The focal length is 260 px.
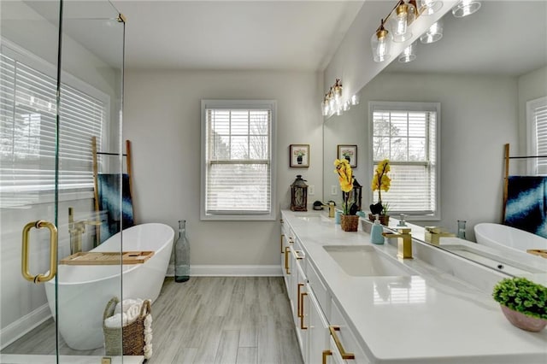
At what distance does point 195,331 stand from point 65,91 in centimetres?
199

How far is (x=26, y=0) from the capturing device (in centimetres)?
147

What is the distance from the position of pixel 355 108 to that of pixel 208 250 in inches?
100

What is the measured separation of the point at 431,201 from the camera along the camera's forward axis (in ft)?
4.51

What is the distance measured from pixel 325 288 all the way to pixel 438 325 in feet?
1.43

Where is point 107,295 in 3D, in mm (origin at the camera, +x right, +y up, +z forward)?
(-1095, -746, 1701)

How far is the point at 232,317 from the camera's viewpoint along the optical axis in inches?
95.5

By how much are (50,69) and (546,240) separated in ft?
7.66

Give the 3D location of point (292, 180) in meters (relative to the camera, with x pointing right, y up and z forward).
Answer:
(0.26, 0.02, 3.49)

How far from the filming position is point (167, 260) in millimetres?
2887

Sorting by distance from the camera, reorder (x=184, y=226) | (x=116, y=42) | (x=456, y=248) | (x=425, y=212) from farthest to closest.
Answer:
1. (x=184, y=226)
2. (x=116, y=42)
3. (x=425, y=212)
4. (x=456, y=248)

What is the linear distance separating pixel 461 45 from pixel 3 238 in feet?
8.56

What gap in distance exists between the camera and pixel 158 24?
2.48 metres

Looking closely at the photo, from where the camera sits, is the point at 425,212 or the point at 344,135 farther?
the point at 344,135

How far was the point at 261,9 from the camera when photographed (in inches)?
88.7

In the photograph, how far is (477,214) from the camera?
106 centimetres

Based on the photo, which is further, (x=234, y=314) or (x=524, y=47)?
(x=234, y=314)

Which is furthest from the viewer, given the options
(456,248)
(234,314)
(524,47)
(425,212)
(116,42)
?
(234,314)

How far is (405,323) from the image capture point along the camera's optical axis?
0.72 meters

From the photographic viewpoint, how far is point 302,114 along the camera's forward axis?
11.5 ft

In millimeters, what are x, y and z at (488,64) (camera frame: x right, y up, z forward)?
(826, 452, 993)

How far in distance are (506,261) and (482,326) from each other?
36cm

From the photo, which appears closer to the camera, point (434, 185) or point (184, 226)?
point (434, 185)
